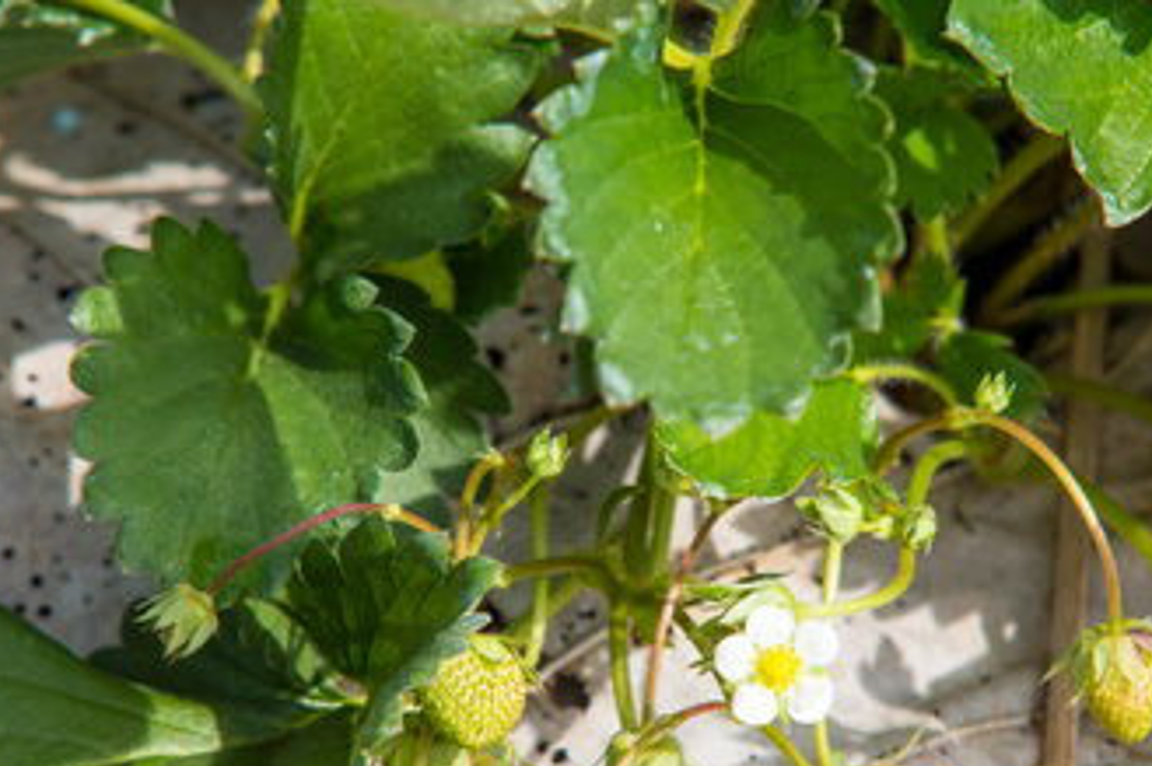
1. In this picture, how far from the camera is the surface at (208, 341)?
44.4 centimeters.
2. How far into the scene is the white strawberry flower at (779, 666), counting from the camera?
40.5 centimeters.
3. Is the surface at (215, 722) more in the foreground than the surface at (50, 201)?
Yes.
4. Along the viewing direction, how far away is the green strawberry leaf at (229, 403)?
43.6 centimeters.
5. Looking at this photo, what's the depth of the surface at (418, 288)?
45.7 centimeters.
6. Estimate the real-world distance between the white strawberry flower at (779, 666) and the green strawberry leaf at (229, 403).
11.3 centimeters.
